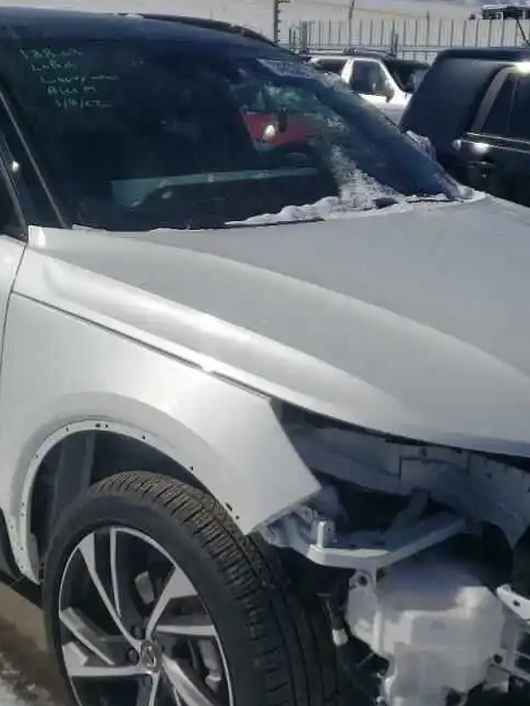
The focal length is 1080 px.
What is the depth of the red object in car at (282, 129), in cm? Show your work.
Opposite edges: (246, 128), (313, 132)
Real size ≈ 21.2 cm
Apparent size = sqrt((313 - 246)^2 + (132 - 128)^2) = 67 px
Distance from the camera = focal length * real size / apparent size = 1080 * 21.2 / 67 = 341.7 cm
